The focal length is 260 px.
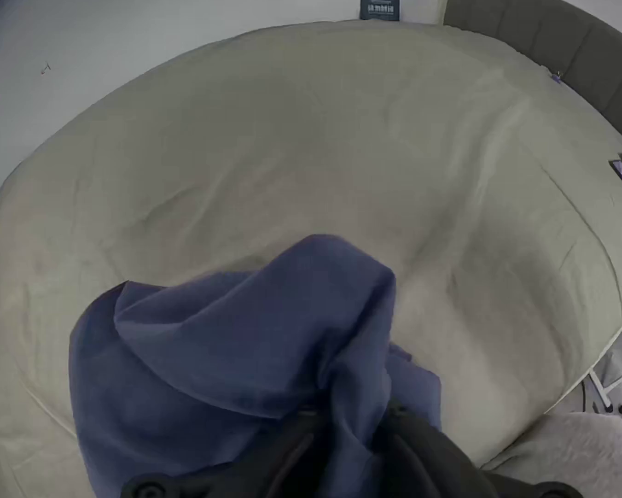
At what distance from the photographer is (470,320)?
0.158 metres

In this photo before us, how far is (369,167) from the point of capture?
240 mm

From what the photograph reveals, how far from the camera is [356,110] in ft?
0.975

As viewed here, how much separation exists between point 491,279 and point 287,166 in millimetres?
209

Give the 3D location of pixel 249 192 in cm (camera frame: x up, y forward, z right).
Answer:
(5.2, 23.4, -5.7)

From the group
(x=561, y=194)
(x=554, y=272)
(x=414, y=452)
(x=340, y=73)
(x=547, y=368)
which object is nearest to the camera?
(x=414, y=452)

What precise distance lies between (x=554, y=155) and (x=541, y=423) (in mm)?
368

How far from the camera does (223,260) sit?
0.654ft

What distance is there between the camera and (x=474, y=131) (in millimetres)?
274

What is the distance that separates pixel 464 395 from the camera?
13.3 centimetres

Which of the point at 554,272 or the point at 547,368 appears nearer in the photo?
the point at 547,368

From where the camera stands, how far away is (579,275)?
16.5 centimetres

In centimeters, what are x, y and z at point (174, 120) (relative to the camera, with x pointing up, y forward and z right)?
(19.2, 33.3, -20.6)

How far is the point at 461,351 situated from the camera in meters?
0.148

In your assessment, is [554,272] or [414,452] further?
[554,272]

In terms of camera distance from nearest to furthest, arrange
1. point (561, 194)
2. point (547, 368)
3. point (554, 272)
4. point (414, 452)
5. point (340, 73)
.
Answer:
point (414, 452)
point (547, 368)
point (554, 272)
point (561, 194)
point (340, 73)

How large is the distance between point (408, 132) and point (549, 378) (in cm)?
28.7

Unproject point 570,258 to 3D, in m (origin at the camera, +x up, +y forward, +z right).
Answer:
(0.002, 0.175, 0.261)

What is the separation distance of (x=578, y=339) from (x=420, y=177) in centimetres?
21.7

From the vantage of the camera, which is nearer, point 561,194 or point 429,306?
point 429,306

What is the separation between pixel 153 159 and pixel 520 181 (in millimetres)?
436

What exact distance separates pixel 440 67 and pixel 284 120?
0.354 meters

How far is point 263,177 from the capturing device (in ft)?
0.797
